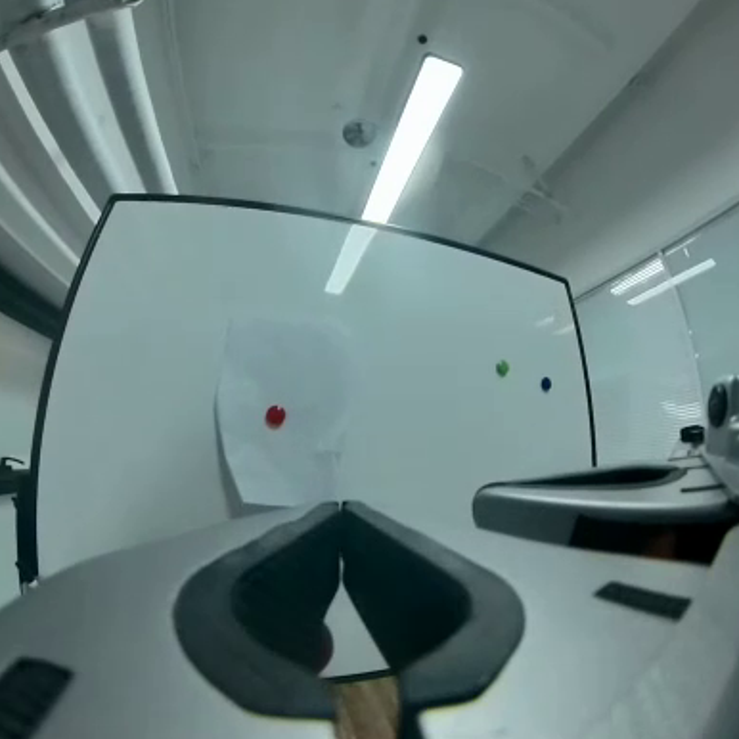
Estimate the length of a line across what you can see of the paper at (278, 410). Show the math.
Physical span ≈ 20.3 cm
Edges: (217, 410), (347, 410)
Apparent span = 347 - 217 = 130 px
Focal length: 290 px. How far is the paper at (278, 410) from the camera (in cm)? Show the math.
Distance = focal length * physical span / apparent span = 290 * 20.3 / 130 = 45.3 cm
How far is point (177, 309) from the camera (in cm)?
44.5
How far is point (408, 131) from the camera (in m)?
1.181
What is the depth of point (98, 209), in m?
0.774
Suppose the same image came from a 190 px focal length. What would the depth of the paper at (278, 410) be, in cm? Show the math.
Distance = focal length * physical span / apparent span = 190 * 20.3 / 130 = 29.7 cm
